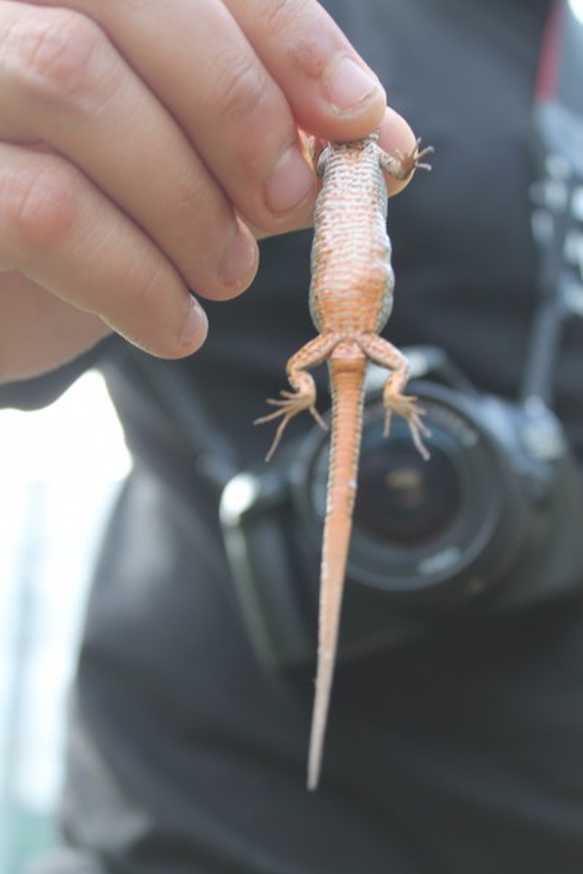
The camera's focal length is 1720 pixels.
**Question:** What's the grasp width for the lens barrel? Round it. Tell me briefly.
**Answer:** Close to 7 centimeters.

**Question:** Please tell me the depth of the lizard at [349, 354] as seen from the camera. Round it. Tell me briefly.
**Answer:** About 32 centimeters from the camera.

